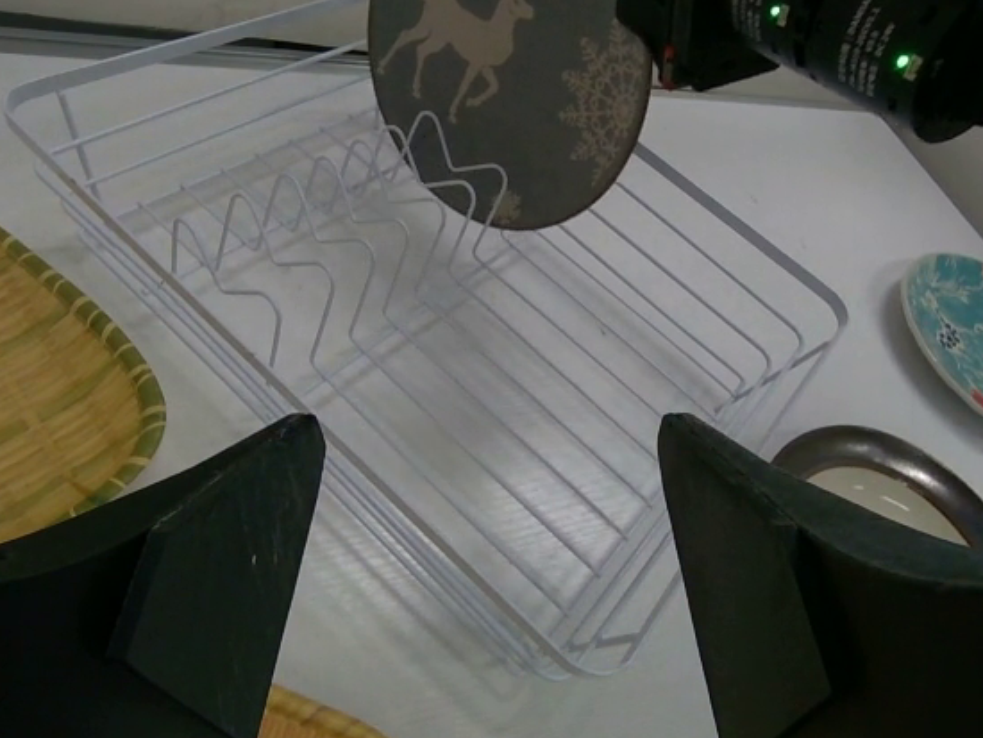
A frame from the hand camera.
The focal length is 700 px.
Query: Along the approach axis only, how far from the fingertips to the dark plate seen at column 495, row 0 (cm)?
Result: 33.6 centimeters.
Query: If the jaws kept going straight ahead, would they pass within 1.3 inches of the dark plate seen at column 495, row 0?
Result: No.
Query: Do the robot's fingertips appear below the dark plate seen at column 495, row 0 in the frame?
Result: Yes.
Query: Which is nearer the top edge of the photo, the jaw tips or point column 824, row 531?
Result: The jaw tips.
